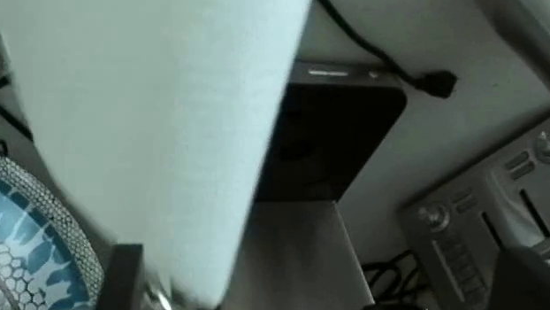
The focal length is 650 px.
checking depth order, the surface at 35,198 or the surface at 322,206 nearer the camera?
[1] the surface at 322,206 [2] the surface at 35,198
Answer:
2
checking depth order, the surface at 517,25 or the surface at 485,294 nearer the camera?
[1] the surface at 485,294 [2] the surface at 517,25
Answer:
2
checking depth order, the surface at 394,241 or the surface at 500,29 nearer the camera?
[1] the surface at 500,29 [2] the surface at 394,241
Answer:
1
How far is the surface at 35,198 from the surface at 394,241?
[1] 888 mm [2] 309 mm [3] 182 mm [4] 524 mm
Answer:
4
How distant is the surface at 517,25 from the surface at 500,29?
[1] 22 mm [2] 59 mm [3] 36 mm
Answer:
1
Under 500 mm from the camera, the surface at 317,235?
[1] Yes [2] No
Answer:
2
